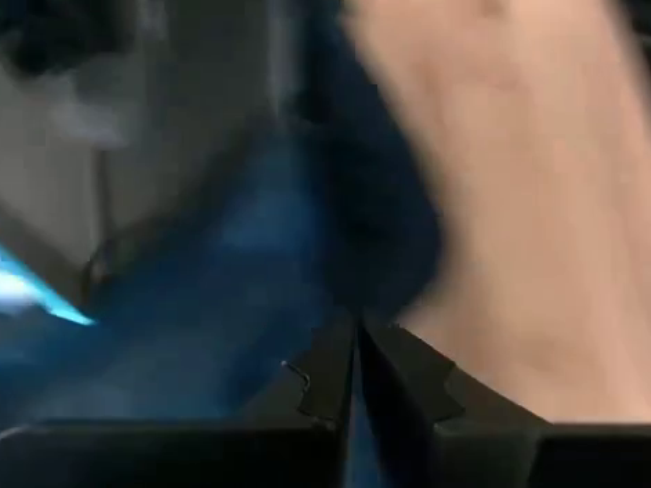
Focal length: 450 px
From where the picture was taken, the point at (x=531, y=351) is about 23 cm away.
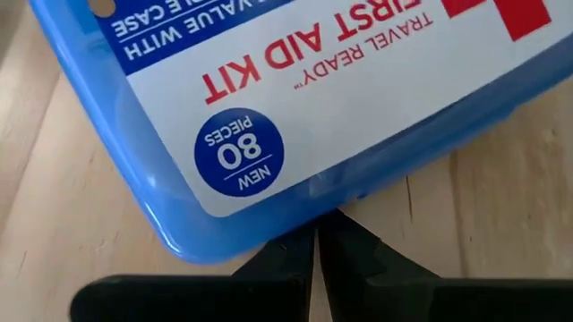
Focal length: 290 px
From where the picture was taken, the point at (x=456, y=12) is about 8 cm away.
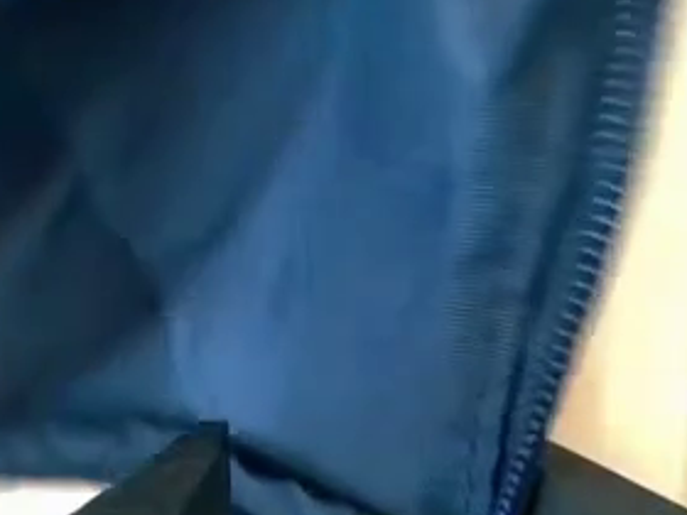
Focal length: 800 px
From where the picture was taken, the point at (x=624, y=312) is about 18 cm away.
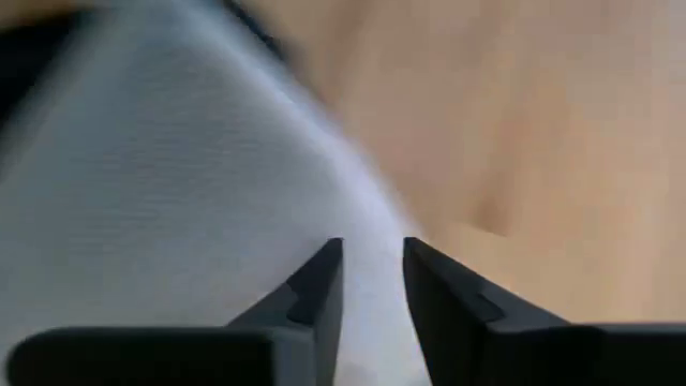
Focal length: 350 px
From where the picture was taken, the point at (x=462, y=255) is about 23 cm away.
